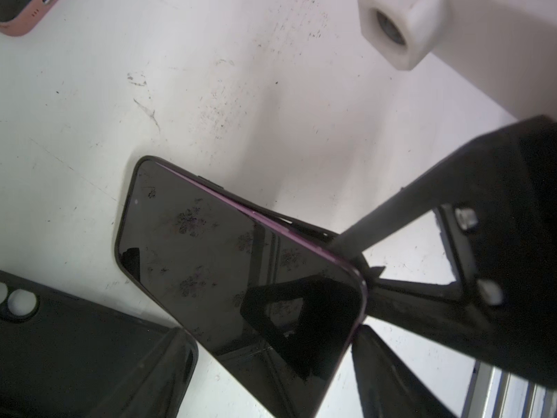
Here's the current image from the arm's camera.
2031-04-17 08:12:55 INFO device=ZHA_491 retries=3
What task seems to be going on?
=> The gripper seems to be putting a phone into a case or taking it out.
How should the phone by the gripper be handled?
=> Hold it gently by its edges and avoid pressing hard on the glass.
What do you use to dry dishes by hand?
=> A dish towel
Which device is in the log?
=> ZHA_491
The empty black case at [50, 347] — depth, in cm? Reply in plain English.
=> The empty black case at [50, 347] appears at a camera distance of 14.4 centimetres.
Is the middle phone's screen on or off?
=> The screen looks off, as it is dark and only shows reflections.
